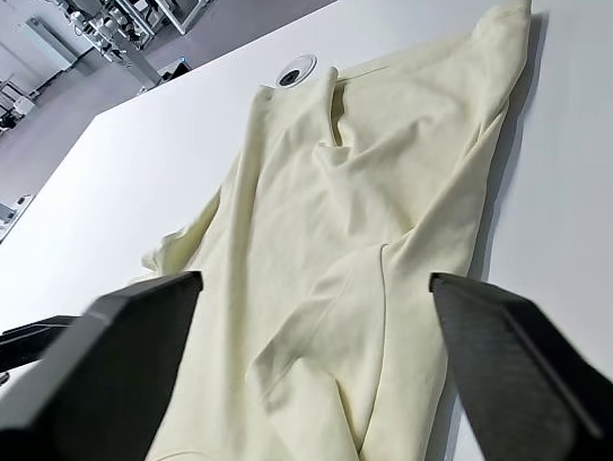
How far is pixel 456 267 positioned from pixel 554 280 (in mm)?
45

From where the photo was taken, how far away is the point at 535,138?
0.21 metres

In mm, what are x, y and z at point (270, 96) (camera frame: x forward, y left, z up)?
(442, 44, 165)

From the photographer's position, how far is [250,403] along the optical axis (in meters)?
0.20

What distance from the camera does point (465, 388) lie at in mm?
78

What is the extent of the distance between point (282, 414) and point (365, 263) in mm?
101

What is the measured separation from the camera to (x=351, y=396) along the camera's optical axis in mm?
176

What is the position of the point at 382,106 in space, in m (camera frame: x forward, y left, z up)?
(0.310, -0.067, 0.108)

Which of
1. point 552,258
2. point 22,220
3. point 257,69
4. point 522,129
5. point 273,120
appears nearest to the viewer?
point 552,258

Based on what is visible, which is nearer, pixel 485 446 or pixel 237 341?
pixel 485 446

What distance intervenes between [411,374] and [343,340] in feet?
0.14

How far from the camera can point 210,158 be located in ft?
1.44

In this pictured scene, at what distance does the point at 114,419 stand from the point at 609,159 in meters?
0.24

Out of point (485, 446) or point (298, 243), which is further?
point (298, 243)

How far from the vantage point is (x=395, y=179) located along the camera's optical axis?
250 millimetres

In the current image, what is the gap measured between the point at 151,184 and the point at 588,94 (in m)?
0.48

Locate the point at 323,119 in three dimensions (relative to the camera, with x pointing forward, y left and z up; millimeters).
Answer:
(348, -17, 109)

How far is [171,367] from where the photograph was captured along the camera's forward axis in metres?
0.08

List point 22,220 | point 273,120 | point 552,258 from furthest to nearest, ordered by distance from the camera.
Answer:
1. point 22,220
2. point 273,120
3. point 552,258

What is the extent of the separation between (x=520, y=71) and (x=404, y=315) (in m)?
0.19

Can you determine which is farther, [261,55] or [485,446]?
[261,55]

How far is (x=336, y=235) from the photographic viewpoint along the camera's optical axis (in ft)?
0.81

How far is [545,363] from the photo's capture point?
0.176 ft
